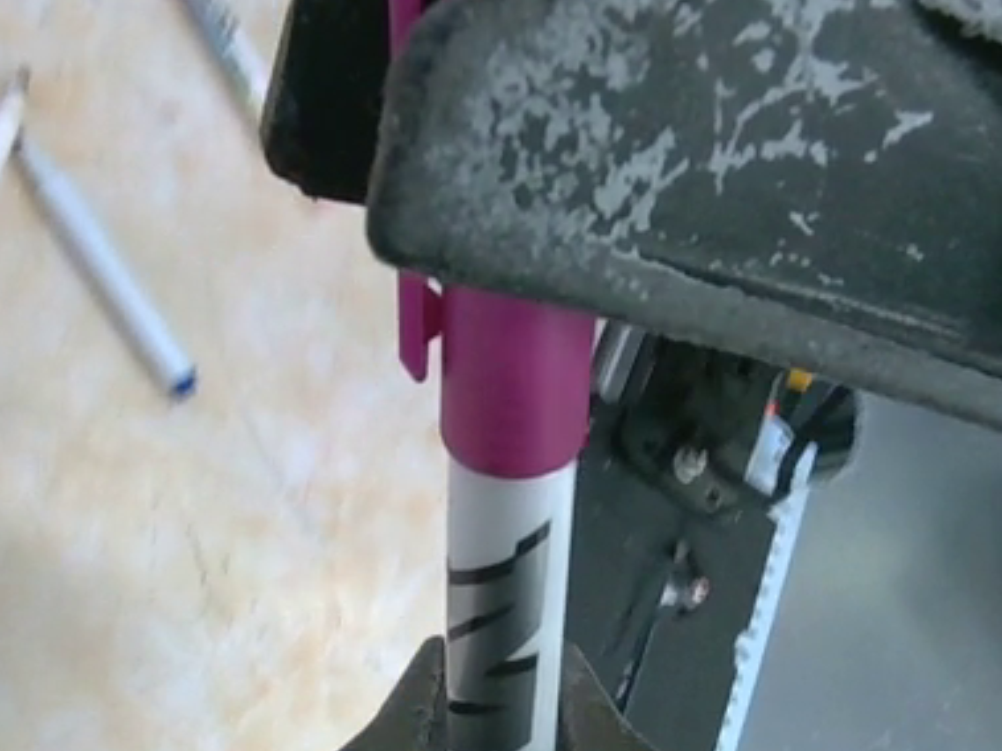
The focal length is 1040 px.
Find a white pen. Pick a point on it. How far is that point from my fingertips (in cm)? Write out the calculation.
Where the fingertips would meet: pixel (504, 666), depth ~ 14.9 cm
White pen: pixel (56, 194), depth ~ 29.4 cm
Forward = object depth - fingertip depth = 29.4 - 14.9 = 14.5 cm
Right of the fingertips ~ -12.7 cm
Down from the fingertips ~ -11.6 cm
Distance = sqrt(forward**2 + right**2 + down**2) = sqrt(14.5**2 + (-12.7)**2 + (-11.6)**2) = 22.5 cm
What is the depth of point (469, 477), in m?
0.078
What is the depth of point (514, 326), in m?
0.071
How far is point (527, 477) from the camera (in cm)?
7.7
